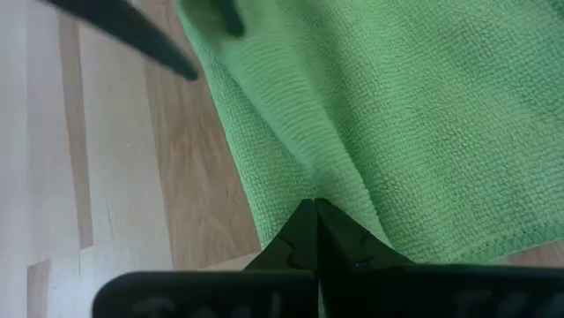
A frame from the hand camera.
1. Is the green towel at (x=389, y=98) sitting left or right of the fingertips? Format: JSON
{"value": "right"}
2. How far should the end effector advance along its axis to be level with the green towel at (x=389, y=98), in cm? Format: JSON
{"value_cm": 2.6}
